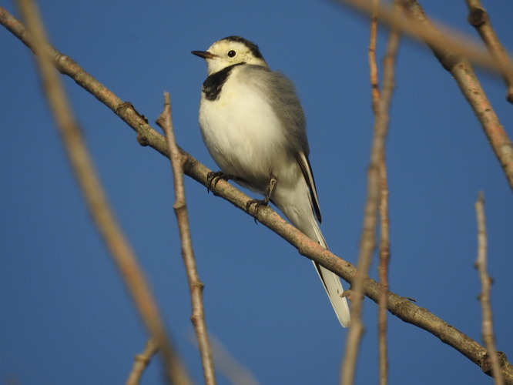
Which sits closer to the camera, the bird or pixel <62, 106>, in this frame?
It's pixel <62, 106>.
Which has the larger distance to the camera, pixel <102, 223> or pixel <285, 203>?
pixel <285, 203>
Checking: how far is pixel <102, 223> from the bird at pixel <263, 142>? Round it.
Around 11 in, point to point.
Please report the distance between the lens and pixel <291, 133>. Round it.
Looks like 20 in.
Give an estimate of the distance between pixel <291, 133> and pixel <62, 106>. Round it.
It comes to 11 in.
